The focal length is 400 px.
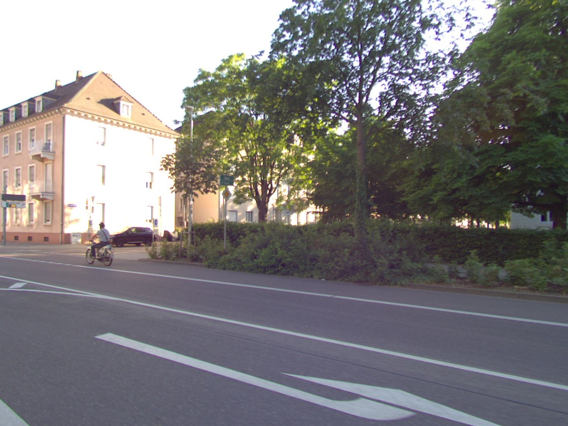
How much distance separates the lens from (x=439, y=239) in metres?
16.6

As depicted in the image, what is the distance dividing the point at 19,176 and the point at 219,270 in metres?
33.0

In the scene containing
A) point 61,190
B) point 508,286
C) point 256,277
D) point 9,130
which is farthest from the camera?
point 9,130

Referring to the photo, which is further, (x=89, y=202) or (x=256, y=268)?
(x=89, y=202)

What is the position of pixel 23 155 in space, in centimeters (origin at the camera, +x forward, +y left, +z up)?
(3662, 2491, 534)

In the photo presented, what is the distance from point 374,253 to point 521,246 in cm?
578

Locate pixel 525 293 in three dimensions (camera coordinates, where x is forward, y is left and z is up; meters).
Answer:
(9.70, -5.44, -1.77)

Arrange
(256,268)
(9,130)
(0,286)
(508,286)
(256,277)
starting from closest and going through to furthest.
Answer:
(0,286)
(508,286)
(256,277)
(256,268)
(9,130)

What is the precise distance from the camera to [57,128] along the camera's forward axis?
3334 centimetres

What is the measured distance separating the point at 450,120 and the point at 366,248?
4.66 meters

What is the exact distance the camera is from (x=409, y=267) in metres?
11.5

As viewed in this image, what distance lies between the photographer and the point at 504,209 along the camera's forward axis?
15.8 meters

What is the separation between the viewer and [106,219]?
35.7 meters

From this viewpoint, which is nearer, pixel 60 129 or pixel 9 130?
pixel 60 129

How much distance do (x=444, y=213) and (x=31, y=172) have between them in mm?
35587

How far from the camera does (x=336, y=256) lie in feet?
43.6

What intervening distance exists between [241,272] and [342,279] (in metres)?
3.76

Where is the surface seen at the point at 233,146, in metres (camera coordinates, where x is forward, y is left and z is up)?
(26.60, 3.35, 4.23)

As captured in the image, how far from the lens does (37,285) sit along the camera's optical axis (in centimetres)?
926

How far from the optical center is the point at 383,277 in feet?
37.9

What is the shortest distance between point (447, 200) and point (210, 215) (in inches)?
1328

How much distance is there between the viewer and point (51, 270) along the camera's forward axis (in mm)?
13252

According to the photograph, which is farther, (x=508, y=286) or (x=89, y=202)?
(x=89, y=202)
